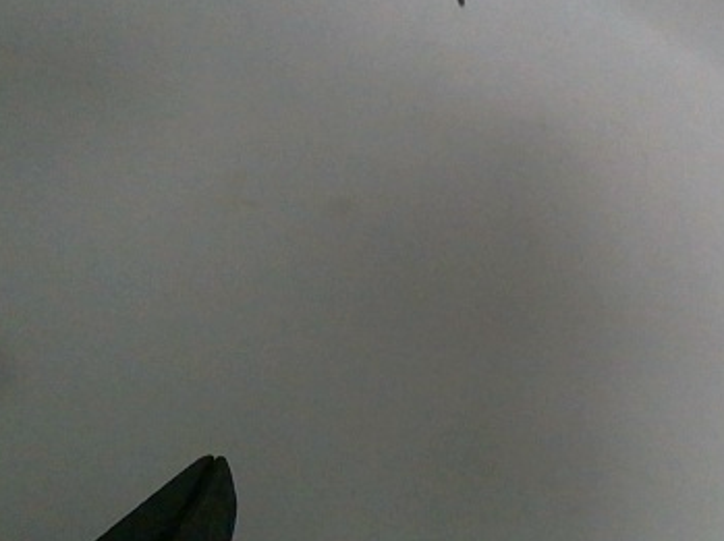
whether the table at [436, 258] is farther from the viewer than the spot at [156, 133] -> Yes
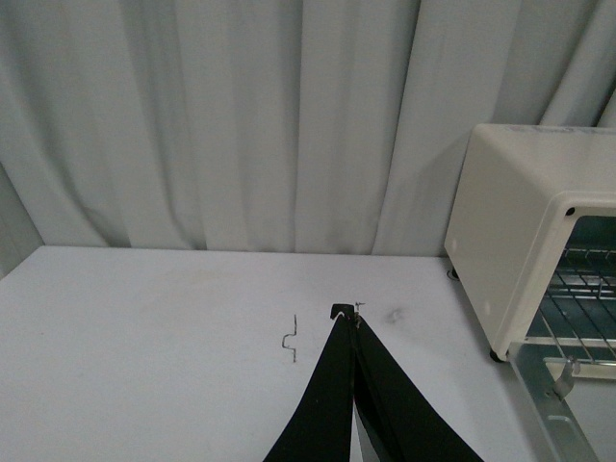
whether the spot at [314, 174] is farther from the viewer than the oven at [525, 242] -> Yes
